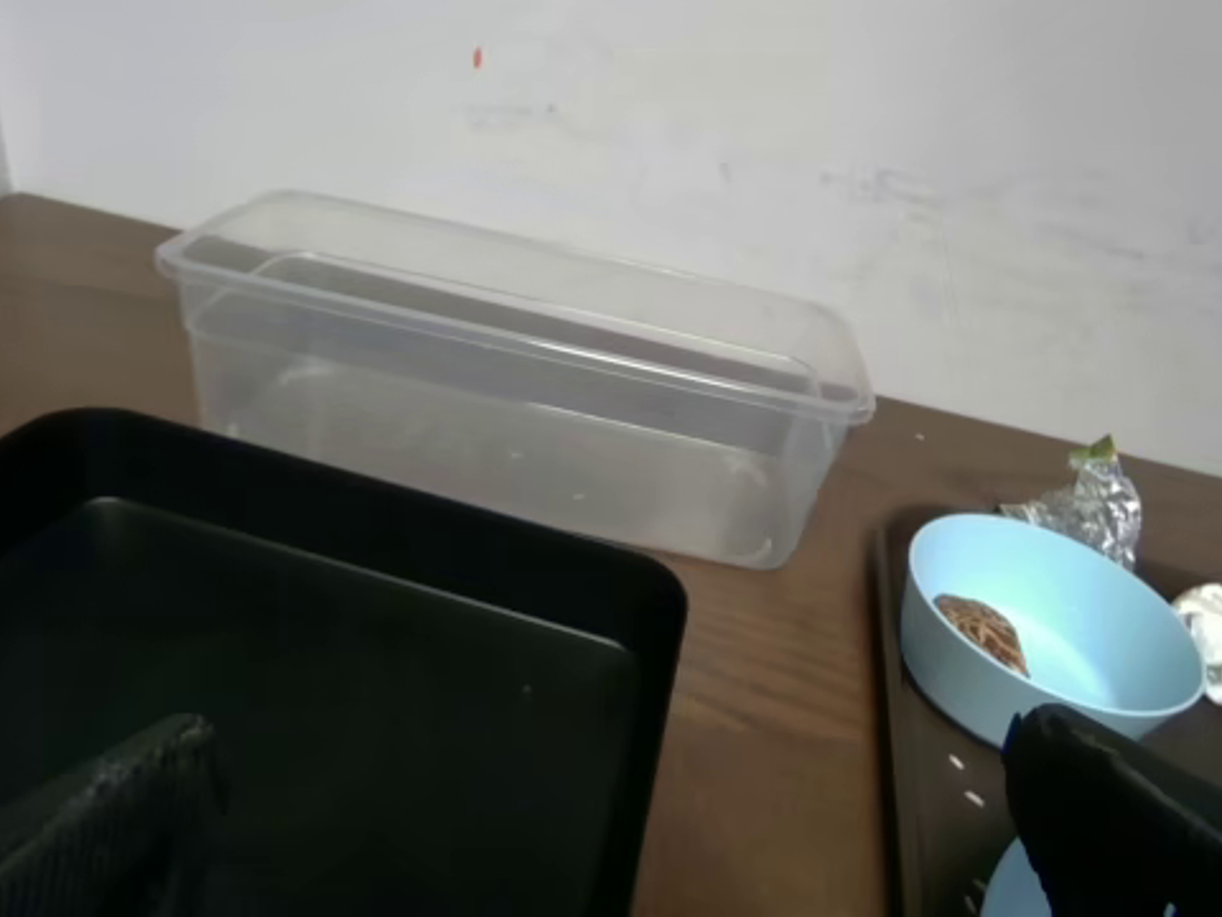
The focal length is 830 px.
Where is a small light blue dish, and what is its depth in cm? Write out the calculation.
Pixel: (1113, 661)
Edge pixels: (902, 630), (1185, 630)
Size in the image = 1185 − 902 = 283 px
True size ≈ 11.8 cm
Distance from the camera = focal length × true size / size in the image = 830 × 11.8 / 283 = 34.6 cm
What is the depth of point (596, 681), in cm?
31.6
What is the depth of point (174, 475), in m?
0.344
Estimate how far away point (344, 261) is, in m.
0.469
